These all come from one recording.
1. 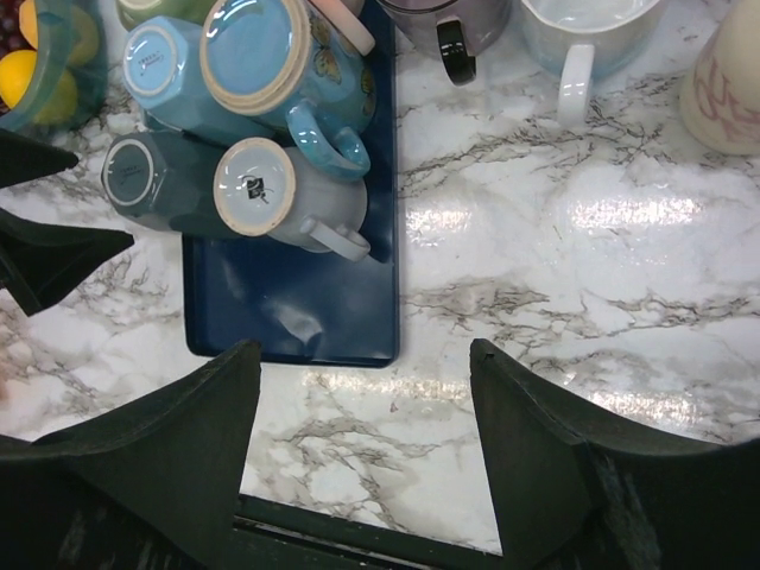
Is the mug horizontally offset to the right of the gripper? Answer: No
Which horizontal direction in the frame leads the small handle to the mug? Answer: left
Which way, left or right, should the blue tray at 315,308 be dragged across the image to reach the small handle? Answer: right
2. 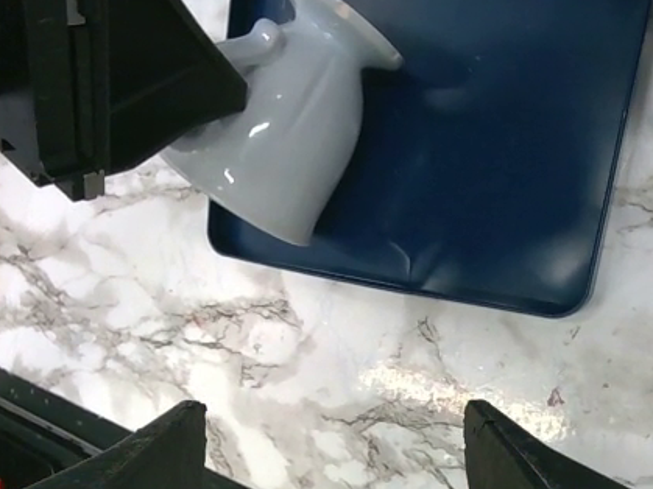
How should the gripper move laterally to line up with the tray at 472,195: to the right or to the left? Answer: right
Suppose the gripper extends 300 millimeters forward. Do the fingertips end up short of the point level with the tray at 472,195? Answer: No
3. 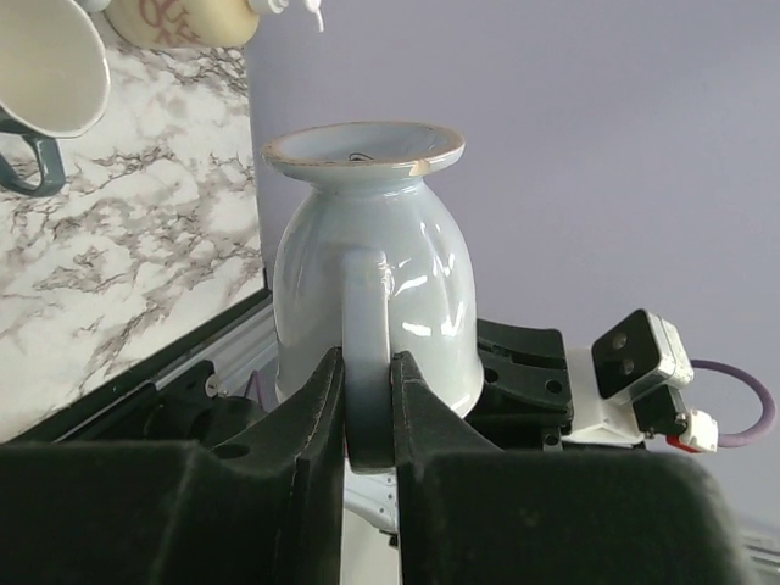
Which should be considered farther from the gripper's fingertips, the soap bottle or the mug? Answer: soap bottle
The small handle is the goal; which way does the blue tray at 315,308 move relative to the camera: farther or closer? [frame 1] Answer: closer
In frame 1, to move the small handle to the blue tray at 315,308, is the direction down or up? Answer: down
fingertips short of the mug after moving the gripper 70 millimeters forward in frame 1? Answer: Yes
